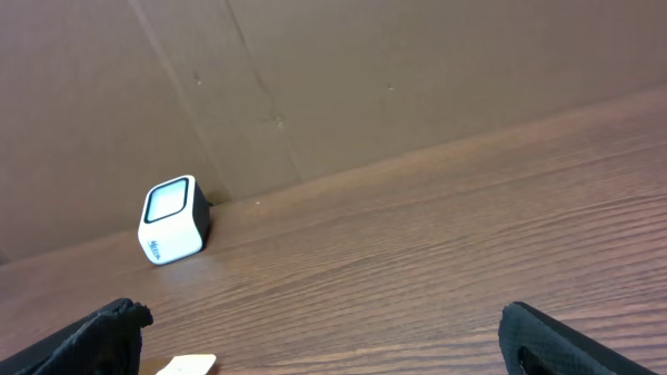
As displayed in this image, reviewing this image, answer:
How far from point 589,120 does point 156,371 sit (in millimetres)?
636

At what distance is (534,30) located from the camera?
52.2 centimetres

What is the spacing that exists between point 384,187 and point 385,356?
0.951ft

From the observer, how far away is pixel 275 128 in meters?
0.625

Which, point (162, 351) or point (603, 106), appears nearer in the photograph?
point (162, 351)

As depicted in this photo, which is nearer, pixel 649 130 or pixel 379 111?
pixel 649 130

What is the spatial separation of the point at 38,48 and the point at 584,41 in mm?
858

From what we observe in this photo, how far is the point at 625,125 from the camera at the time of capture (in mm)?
480

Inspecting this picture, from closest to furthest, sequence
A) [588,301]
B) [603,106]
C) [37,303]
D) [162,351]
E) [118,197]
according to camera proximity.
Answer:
[588,301]
[162,351]
[603,106]
[37,303]
[118,197]

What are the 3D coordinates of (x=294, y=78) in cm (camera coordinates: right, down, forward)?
(-6.4, -17.6, 58.1)

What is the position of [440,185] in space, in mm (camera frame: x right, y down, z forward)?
(147, -3, 497)

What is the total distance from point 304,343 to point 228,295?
0.470 ft

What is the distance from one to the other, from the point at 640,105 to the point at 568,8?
171 mm

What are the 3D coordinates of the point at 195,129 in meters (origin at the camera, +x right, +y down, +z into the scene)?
(-0.246, -0.103, 0.637)

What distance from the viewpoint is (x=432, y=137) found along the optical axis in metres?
0.611

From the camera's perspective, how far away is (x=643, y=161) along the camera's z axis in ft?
1.315

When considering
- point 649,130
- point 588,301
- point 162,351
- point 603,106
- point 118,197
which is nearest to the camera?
point 588,301

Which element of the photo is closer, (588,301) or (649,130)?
(588,301)

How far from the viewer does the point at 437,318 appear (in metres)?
0.307

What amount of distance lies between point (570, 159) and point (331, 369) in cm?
38.3

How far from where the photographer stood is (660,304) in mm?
257

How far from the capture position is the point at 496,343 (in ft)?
0.886

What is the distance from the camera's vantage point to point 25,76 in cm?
61.3
